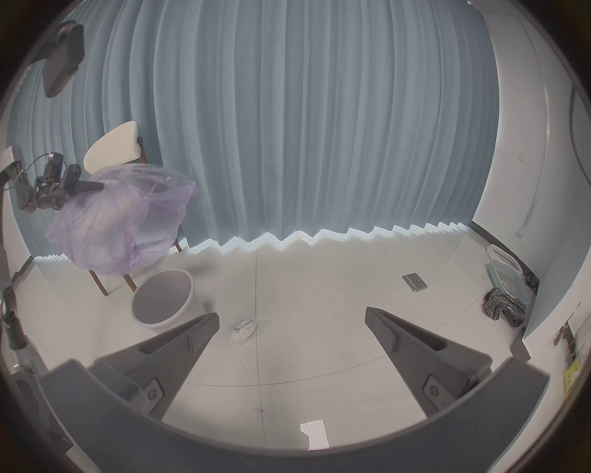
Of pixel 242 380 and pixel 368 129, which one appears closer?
pixel 242 380

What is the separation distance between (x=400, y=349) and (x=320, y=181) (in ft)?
2.710

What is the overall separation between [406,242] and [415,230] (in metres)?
0.245

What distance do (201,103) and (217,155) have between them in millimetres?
263

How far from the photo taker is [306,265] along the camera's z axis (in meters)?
0.813

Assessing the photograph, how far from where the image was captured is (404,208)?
97.0 centimetres

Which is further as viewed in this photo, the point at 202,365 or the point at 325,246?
the point at 325,246

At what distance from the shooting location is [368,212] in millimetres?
967

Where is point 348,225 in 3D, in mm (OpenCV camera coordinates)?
(355, -72, 1015)

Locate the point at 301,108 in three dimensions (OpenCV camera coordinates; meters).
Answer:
(0.033, -0.593, 0.614)

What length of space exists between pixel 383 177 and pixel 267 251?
2.641ft

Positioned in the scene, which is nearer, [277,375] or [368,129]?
[277,375]

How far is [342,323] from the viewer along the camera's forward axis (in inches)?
21.67

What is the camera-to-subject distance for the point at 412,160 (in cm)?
78.0

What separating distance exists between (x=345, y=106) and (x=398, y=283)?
2.947ft

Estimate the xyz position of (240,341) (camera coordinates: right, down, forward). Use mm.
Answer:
(-196, 376, 496)

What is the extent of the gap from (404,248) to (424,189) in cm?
44.1

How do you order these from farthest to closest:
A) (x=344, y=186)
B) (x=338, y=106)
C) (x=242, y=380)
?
(x=344, y=186) → (x=338, y=106) → (x=242, y=380)

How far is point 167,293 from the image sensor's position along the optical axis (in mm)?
484

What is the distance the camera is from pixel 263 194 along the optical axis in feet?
2.813

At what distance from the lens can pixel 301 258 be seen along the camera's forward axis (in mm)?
859

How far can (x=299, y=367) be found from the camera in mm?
427

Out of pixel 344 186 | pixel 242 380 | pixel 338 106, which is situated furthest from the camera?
pixel 344 186
